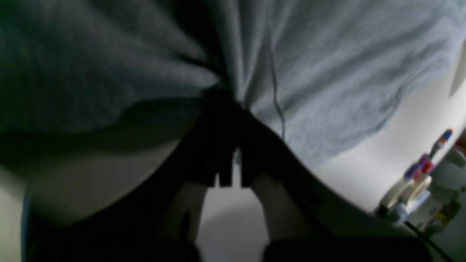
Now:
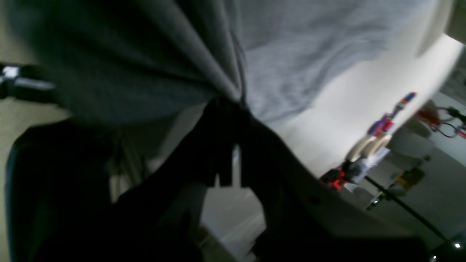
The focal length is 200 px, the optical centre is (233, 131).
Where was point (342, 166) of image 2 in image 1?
[376, 212]
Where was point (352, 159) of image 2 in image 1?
[389, 204]
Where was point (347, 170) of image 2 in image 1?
[384, 216]
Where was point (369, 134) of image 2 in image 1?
[407, 176]
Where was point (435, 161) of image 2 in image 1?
out of view
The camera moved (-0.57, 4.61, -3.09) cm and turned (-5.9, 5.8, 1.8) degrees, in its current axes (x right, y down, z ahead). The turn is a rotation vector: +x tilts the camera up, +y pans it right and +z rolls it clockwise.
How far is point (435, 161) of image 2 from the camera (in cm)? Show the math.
In image 1: out of view, so can't triangulate
Depth by eye ≈ 349.4 cm
